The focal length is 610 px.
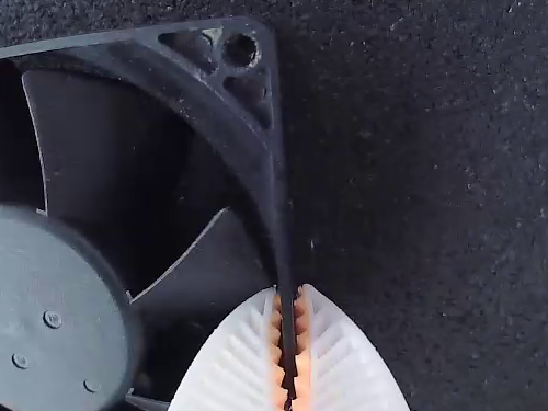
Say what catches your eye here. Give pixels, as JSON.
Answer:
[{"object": "cooling fan", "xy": [30, 306]}]

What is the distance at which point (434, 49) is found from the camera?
0.107 m

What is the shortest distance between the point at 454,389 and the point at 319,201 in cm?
5.7

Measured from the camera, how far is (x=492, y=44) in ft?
0.347

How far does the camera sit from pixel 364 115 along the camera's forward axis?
0.111 meters

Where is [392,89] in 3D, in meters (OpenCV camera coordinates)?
(0.022, -0.022, 0.110)

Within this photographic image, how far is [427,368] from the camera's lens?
0.424 ft

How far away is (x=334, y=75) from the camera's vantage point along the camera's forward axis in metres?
0.109

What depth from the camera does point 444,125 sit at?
0.112 metres

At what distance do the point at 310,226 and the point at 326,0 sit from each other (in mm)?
44

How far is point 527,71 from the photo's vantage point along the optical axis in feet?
0.352

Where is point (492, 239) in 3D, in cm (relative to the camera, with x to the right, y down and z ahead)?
(4.5, 0.7, 11.9)

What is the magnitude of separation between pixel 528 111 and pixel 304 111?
0.045 metres

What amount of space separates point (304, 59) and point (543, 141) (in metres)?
0.051

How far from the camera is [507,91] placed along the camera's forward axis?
0.109 meters
